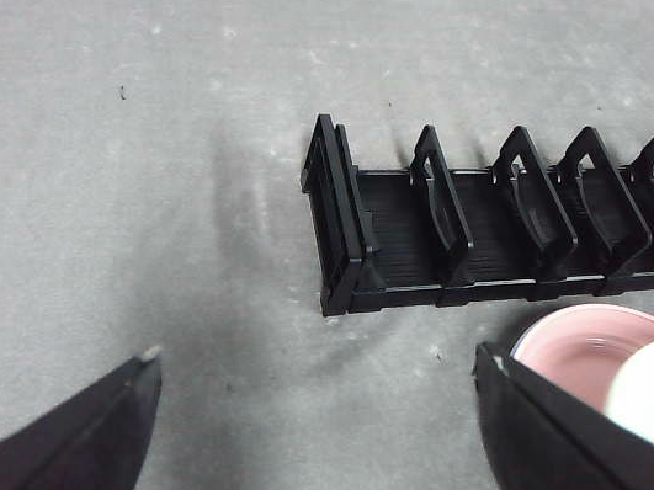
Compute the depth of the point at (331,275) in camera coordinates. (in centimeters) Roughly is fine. 37 cm
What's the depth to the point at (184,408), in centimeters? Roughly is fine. 35 cm
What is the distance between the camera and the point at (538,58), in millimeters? 594 mm
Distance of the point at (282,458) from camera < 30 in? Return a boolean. true
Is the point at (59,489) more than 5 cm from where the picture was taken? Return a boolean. true
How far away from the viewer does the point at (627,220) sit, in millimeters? 411 mm
